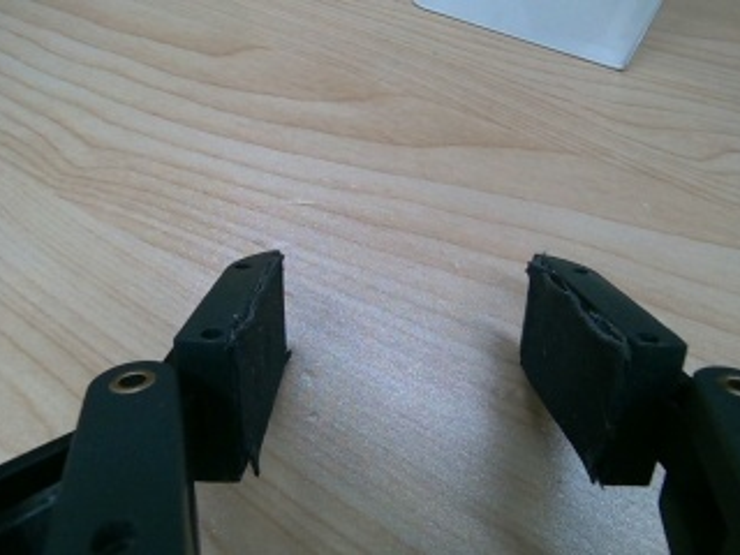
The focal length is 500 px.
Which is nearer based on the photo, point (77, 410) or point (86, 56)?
point (77, 410)

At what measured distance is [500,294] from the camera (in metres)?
0.117

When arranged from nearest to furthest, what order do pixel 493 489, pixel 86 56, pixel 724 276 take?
pixel 493 489, pixel 724 276, pixel 86 56

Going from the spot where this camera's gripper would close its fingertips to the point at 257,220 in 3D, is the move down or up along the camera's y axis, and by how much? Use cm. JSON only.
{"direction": "up", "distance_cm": 2.1}

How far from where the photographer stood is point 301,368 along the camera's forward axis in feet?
0.347

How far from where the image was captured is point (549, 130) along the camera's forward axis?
15.0cm

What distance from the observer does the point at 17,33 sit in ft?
0.575

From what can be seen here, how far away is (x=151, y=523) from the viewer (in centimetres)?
4.6

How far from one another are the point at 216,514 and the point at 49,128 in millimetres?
125

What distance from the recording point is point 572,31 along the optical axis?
17.9cm

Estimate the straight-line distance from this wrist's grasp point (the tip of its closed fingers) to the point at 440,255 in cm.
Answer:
1.9

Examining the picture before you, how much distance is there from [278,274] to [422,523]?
0.168ft

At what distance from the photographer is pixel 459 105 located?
0.156 m

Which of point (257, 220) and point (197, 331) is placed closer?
point (197, 331)

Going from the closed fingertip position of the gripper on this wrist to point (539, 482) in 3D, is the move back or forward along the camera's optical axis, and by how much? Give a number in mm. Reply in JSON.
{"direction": "back", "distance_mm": 19}

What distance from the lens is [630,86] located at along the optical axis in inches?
6.43

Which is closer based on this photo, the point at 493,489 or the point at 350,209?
the point at 493,489

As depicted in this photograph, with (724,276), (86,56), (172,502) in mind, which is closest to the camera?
(172,502)

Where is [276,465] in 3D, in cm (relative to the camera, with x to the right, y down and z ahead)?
(-1.8, 3.6, 9.4)

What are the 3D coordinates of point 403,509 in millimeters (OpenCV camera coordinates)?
(6, 42, 91)

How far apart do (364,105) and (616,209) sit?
79 millimetres

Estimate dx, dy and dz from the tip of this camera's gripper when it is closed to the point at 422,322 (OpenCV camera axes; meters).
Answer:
(0.004, 0.004, 0.000)

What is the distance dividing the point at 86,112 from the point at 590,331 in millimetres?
154

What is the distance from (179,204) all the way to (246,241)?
2.3 centimetres

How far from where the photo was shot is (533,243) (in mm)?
126

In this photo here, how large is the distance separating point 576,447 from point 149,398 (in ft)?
0.197

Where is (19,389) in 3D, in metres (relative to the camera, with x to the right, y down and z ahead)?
(-0.072, 0.023, 0.102)
